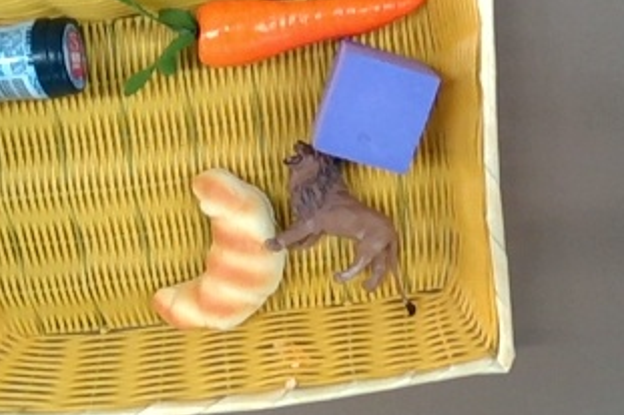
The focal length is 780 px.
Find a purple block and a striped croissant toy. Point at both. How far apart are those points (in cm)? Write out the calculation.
Purple block: at (378, 101), depth ≈ 45.6 cm
Striped croissant toy: at (243, 271), depth ≈ 51.3 cm
Offset across the image ≈ 13.9 cm
Depth offset = 51.3 - 45.6 = 5.7 cm
Total distance = √(offset across the image² + depth offset²) = √(13.9² + 5.7²) = 15.0 cm
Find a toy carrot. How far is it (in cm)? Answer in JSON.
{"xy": [235, 31], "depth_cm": 46.5}
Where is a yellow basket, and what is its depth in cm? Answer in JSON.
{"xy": [31, 221], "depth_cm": 53.2}
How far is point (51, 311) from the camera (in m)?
0.55
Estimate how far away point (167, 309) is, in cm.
53.1
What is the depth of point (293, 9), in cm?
47.1
